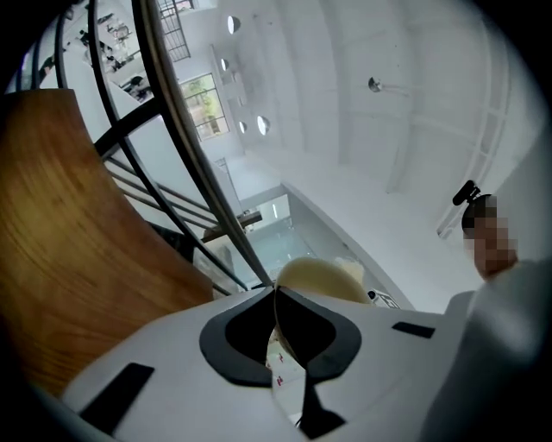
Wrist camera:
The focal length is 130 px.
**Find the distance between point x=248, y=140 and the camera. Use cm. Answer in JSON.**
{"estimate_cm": 583.4}

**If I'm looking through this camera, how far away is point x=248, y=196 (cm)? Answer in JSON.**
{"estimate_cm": 334.7}

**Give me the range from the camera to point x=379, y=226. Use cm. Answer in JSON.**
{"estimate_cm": 159.6}

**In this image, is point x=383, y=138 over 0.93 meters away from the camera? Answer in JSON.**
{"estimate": true}

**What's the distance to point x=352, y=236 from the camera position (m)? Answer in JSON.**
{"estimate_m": 1.606}

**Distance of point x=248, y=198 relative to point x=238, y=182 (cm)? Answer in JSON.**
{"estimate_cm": 106.7}

